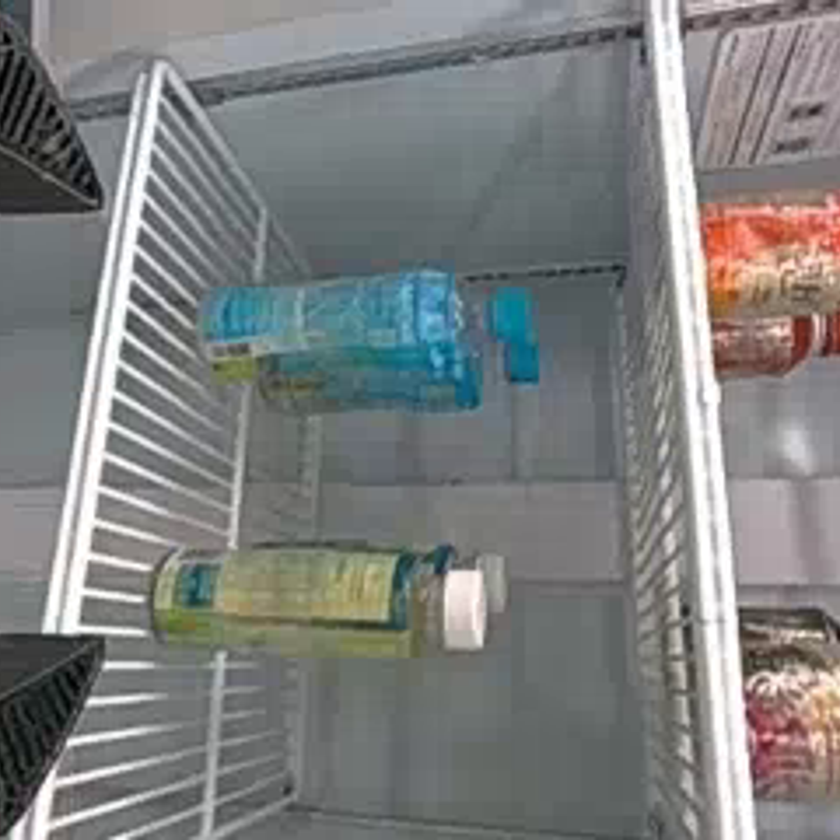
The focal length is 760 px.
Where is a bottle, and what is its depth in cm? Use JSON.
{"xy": [803, 250], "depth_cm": 37.7}
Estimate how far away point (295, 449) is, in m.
0.69
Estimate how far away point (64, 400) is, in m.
0.83
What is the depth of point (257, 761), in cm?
59.5
